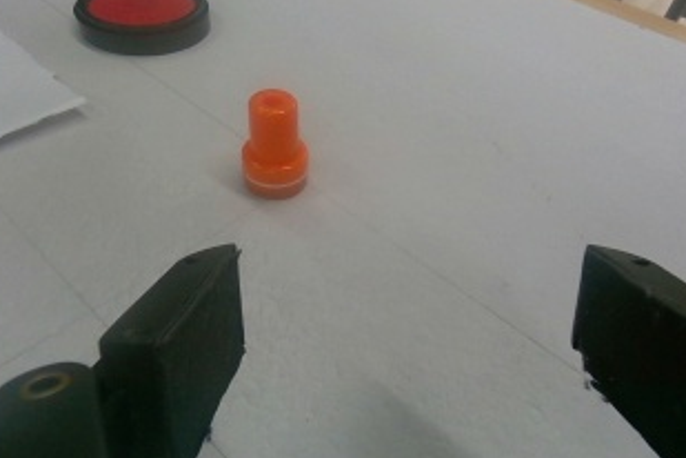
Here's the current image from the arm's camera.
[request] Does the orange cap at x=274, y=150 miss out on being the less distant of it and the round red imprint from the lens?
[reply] no
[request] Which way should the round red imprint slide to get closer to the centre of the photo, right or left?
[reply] right
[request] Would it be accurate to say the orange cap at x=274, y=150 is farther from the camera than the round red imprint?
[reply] no
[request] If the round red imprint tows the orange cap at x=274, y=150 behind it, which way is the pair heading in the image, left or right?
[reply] left
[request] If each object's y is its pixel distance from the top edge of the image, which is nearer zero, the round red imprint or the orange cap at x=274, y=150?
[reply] the round red imprint
